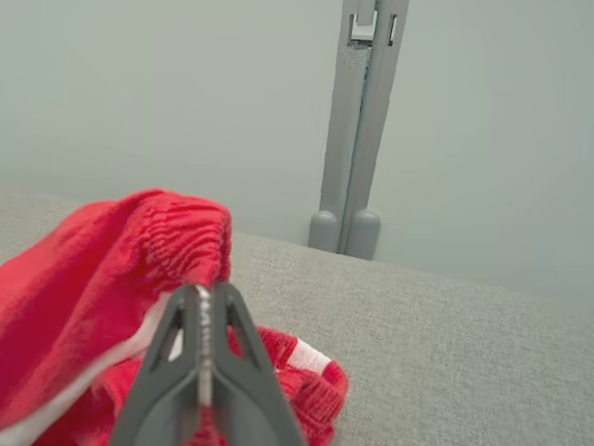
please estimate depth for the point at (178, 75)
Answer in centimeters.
64.7
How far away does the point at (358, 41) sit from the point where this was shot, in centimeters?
59.5
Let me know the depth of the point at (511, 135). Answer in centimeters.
62.0
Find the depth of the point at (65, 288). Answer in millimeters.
115
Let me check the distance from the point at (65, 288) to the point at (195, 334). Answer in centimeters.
5.5
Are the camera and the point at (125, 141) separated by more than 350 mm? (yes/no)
yes
